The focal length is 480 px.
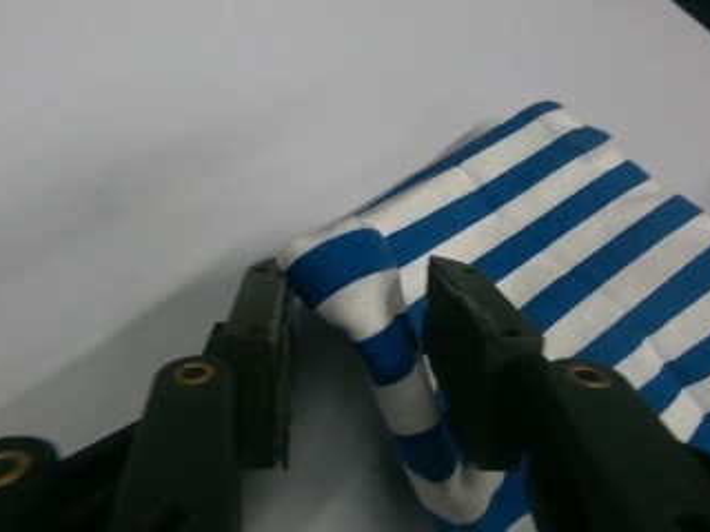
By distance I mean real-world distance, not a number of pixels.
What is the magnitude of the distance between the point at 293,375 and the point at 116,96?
0.090 meters

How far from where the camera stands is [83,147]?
116 millimetres

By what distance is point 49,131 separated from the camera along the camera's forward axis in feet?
0.376

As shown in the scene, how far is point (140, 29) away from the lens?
0.462ft

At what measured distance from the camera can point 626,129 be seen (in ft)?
0.725

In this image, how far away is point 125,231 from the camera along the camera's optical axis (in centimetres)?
11.1

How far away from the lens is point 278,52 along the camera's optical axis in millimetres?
160

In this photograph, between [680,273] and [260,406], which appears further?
[680,273]

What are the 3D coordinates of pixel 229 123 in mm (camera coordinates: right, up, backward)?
(-37, 42, -138)

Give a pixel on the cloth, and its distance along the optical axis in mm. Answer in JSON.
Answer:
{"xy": [566, 256], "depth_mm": 136}

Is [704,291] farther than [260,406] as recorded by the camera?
Yes

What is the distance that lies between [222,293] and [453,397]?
0.195ft

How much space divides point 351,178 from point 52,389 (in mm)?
96

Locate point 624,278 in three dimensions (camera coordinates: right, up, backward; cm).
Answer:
(7.0, -0.3, -13.1)

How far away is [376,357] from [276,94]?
0.334 feet

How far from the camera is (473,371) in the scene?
2.99 inches

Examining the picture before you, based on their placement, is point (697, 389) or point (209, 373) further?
point (697, 389)

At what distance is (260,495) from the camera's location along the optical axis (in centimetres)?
9.7
